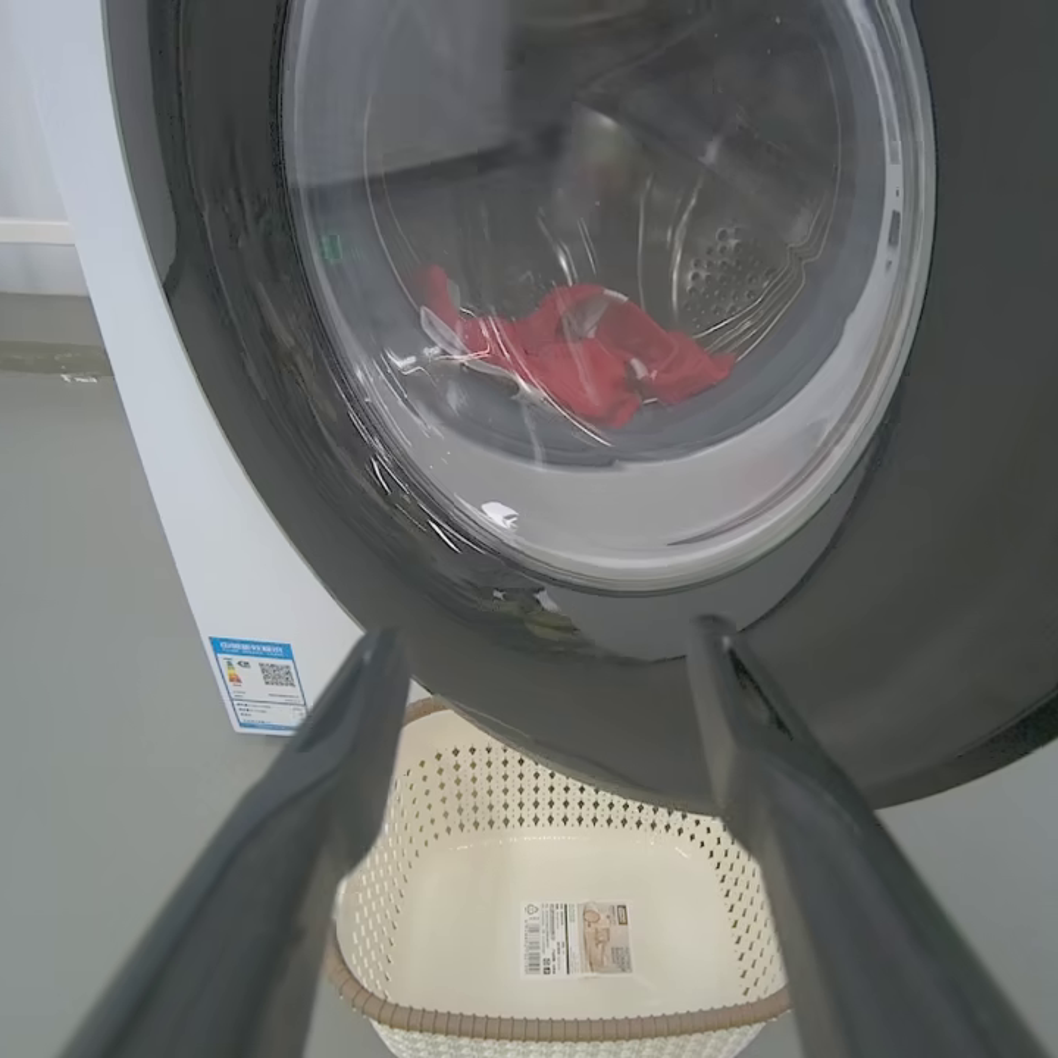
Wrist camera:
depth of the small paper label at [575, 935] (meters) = 0.49
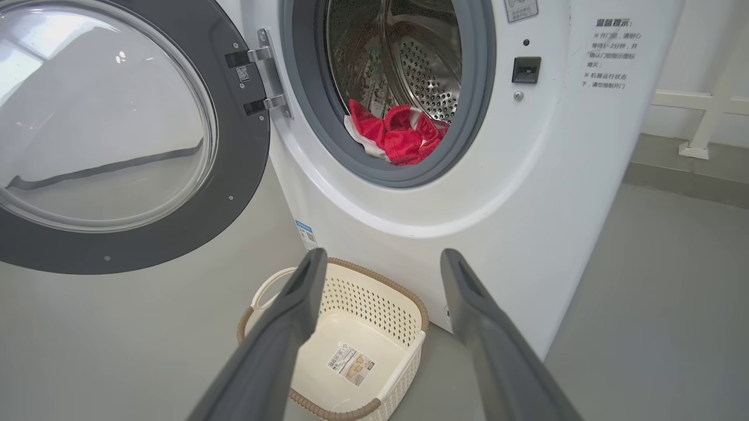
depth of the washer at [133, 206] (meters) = 0.43
